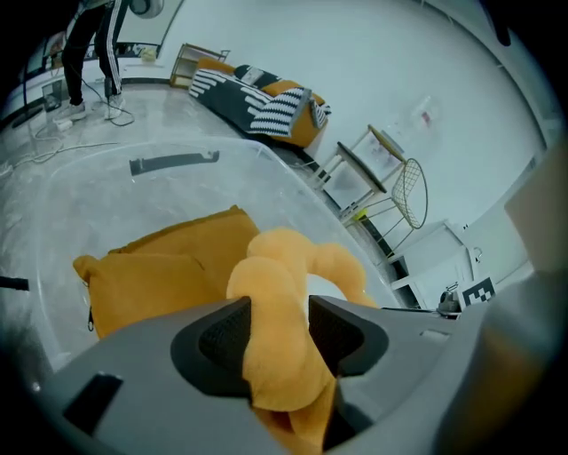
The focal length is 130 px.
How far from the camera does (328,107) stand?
1.056 metres

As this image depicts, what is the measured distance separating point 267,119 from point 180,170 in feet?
2.701

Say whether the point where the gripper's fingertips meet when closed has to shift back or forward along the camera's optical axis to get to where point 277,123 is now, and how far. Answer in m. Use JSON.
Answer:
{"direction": "forward", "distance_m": 0.661}

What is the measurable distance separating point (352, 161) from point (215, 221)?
0.739 m

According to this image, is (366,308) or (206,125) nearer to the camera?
(366,308)

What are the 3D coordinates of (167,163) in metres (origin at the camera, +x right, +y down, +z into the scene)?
(-0.207, -0.120, 0.182)

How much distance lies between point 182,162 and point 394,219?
1.686m

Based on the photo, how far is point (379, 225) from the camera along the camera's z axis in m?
1.305

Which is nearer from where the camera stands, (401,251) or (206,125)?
(206,125)

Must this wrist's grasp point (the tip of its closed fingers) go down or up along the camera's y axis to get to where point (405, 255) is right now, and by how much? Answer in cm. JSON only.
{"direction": "down", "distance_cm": 24.0}

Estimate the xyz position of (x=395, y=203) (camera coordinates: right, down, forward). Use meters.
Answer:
(0.915, -0.220, 0.909)

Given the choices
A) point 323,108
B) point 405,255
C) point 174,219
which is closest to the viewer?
point 174,219

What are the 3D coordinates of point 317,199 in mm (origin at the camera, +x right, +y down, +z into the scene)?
(78, -70, 303)

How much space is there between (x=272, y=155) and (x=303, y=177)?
92.2 centimetres

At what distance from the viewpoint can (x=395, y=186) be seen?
94.0 centimetres

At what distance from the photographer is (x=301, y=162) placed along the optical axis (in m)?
1.406

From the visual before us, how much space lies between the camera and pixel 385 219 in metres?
1.244

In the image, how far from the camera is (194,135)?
65.7cm

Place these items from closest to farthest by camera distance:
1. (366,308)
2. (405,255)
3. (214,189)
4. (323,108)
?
(366,308) → (214,189) → (323,108) → (405,255)

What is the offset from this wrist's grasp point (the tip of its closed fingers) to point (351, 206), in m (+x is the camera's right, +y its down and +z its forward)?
(0.602, -0.265, 1.026)

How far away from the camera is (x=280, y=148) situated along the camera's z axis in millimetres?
1287

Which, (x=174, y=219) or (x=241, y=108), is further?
(x=241, y=108)

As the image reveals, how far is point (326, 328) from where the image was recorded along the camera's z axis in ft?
0.240

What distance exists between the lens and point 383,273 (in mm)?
1113

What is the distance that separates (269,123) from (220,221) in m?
0.823

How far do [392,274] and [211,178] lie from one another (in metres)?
1.795

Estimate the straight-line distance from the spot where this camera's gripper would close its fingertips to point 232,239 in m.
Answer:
0.234
